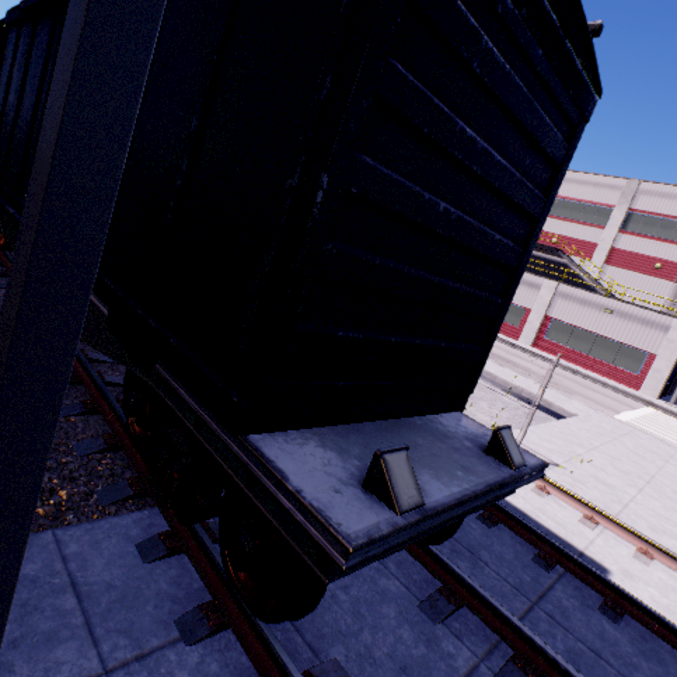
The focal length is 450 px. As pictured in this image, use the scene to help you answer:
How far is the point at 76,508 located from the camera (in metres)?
3.85

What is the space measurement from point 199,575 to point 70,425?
2408 mm

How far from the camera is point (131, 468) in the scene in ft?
14.8

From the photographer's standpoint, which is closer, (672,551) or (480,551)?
(480,551)

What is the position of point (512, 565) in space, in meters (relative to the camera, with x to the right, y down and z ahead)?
(1.95, 2.54, 5.24)

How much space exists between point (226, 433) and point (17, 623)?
5.42 ft

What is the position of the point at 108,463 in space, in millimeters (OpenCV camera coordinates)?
(-2269, 1217, 4466)

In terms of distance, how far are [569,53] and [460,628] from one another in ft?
16.2

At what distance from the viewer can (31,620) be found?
2826mm

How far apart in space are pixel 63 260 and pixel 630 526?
26.9ft

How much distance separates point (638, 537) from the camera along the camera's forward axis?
22.3ft

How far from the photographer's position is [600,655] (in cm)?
436

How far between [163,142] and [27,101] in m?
5.58

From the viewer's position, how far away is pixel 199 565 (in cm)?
357

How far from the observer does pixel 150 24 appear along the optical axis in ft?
3.80

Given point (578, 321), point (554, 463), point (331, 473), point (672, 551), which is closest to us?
point (331, 473)

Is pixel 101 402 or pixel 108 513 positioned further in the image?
pixel 101 402

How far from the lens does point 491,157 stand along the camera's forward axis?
340cm

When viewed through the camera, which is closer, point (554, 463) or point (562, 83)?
point (562, 83)

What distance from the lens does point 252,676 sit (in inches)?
118

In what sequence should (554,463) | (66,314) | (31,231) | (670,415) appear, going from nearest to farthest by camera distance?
1. (31,231)
2. (66,314)
3. (554,463)
4. (670,415)

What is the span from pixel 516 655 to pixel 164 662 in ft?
9.15

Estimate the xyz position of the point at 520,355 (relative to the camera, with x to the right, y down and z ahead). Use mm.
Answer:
(11025, 938, 27452)
